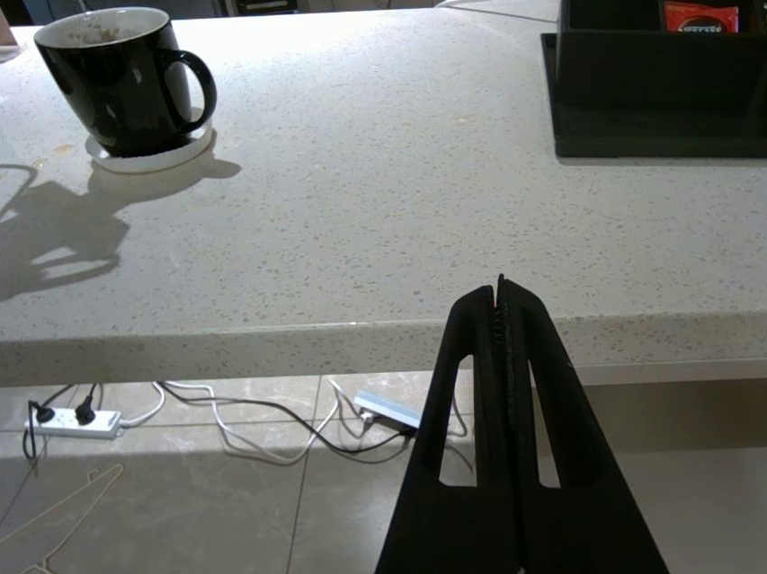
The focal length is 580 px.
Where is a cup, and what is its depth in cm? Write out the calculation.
Pixel: (119, 82)
Endpoints: (75, 114), (194, 54)
Span in the image = √((194 − 75)² + (114 − 54)²) = 133 px
True span ≈ 10.0 cm
Distance from the camera = focal length × true span / span in the image = 580 × 10.0 / 133 = 43.6 cm
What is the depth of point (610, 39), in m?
0.46
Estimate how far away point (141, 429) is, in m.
1.23
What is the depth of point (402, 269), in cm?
34.2
